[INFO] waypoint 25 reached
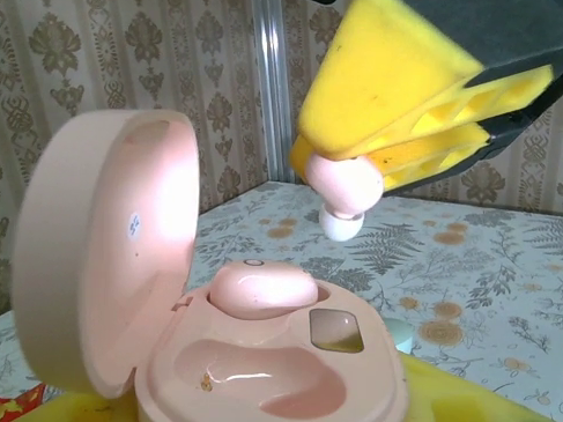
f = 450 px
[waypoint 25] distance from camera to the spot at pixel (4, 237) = 52.8 cm
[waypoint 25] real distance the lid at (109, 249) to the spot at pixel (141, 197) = 1.5 cm
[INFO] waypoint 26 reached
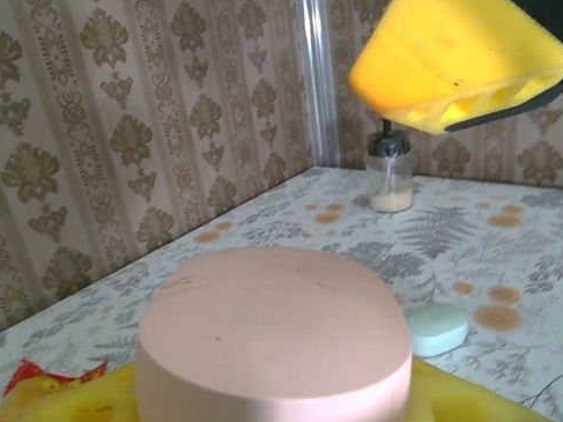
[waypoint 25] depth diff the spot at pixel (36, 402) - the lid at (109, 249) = 28.9 cm
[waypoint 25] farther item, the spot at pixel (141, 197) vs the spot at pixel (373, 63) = the spot at pixel (373, 63)
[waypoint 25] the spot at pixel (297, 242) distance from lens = 64.6 cm
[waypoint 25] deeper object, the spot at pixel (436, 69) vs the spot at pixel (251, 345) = the spot at pixel (436, 69)
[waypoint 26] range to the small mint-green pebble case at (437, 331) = 37.4 cm
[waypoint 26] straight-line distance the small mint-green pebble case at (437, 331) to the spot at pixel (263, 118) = 54.4 cm
